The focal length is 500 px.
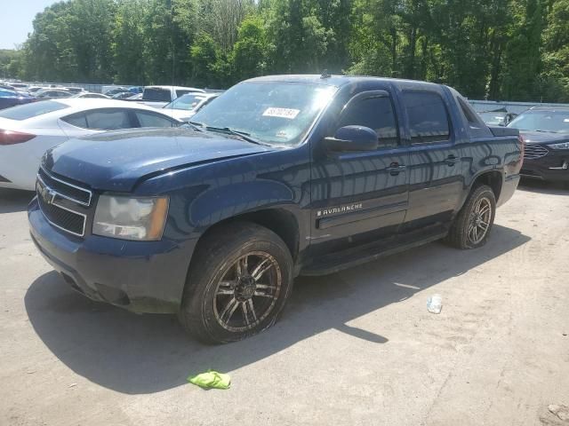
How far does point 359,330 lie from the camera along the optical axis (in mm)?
3828

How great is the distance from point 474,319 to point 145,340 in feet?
8.54

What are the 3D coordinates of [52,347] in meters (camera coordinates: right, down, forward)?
(-1.53, 0.89, 3.32)

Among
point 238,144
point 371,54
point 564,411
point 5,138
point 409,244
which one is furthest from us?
point 371,54

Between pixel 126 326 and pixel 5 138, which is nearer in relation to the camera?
pixel 126 326

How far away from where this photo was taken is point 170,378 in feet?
10.1

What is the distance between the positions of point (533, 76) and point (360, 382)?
3414 centimetres

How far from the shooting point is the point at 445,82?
34.9m

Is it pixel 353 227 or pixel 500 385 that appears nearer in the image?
pixel 500 385

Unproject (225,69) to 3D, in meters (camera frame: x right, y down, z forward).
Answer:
(-5.42, -13.16, 46.12)

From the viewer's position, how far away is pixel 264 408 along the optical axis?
2.85m

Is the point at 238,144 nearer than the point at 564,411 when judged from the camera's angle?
No

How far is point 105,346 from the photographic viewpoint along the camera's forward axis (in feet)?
11.1

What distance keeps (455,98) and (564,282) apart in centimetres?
219

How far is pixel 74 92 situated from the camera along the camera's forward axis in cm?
3516

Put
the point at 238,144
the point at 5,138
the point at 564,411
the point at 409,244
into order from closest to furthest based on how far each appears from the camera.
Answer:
the point at 564,411
the point at 238,144
the point at 409,244
the point at 5,138

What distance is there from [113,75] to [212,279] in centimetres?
7536

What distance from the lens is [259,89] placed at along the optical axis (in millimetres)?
4551

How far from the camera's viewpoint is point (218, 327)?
133 inches

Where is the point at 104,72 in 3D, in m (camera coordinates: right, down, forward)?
(-25.84, -20.23, 72.25)

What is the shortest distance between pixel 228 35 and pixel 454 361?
49425 mm

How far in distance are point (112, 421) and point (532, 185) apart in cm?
1023

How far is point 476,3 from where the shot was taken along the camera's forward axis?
3300 cm
